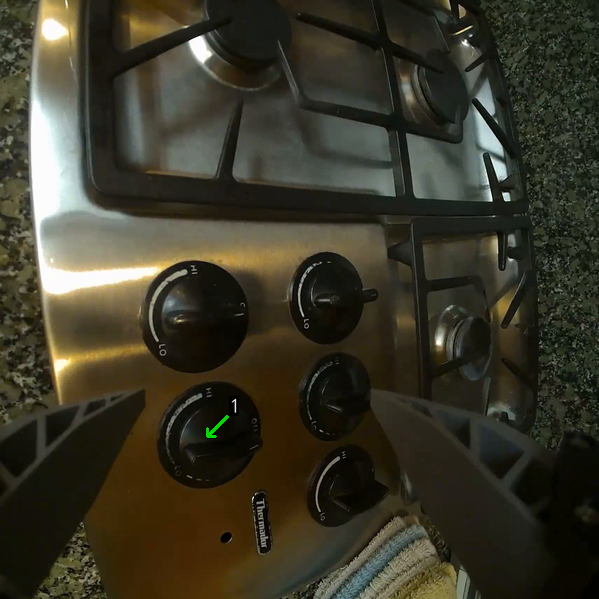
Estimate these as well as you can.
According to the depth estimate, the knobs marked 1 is 20.2 cm from the camera.
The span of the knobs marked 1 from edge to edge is 6.8 cm.
